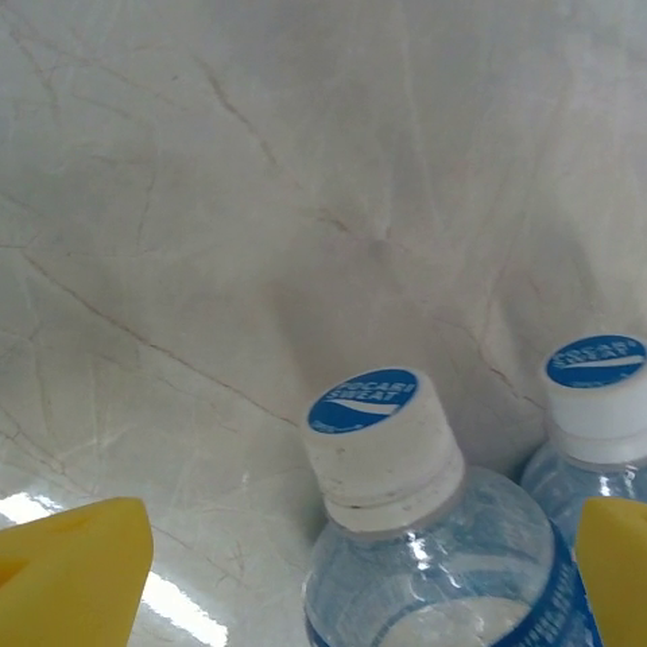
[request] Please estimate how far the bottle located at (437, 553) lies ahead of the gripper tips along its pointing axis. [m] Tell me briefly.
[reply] 0.008 meters more.
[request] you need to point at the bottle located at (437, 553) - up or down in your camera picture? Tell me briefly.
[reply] Should be down.
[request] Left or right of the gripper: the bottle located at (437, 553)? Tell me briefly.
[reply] The answer is right.
